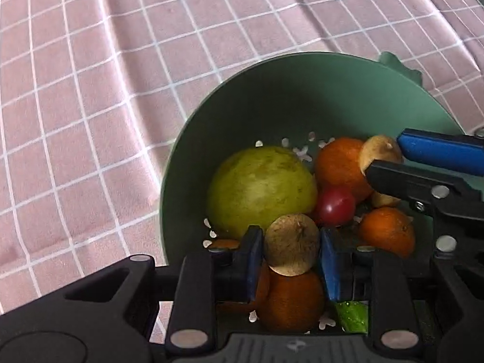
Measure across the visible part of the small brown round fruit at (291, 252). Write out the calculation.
Physical size ~ 2.7 cm
Opposite edges: (291, 214), (291, 276)
Apparent size = 276 - 214 = 62 px
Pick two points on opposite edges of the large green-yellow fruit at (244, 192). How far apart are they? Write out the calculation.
Physical size ~ 6.4 cm
Opposite edges: (207, 207), (309, 169)
Apparent size = sqrt((309 - 207)**2 + (207 - 169)**2) = 109 px
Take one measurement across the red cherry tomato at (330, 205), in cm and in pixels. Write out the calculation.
Physical size ~ 2.4 cm
Opposite edges: (317, 203), (355, 210)
Apparent size = sqrt((355 - 317)**2 + (210 - 203)**2) = 39 px
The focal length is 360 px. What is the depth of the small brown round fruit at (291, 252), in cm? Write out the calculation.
Distance from the camera = focal length * physical size / apparent size = 360 * 2.7 / 62 = 15.7 cm
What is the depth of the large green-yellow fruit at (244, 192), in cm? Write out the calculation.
Distance from the camera = focal length * physical size / apparent size = 360 * 6.4 / 109 = 21.1 cm
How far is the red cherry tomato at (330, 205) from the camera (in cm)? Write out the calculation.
Distance from the camera = focal length * physical size / apparent size = 360 * 2.4 / 39 = 22.2 cm
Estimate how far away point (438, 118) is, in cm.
22.6
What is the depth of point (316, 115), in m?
0.253
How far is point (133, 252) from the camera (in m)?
0.218
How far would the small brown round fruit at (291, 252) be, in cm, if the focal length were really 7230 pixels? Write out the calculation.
Distance from the camera = focal length * physical size / apparent size = 7230 * 2.7 / 62 = 314.9 cm
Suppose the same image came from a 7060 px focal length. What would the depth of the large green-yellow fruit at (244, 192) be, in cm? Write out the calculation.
Distance from the camera = focal length * physical size / apparent size = 7060 * 6.4 / 109 = 414.5 cm
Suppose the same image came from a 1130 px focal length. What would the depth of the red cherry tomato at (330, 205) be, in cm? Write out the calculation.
Distance from the camera = focal length * physical size / apparent size = 1130 * 2.4 / 39 = 69.5 cm
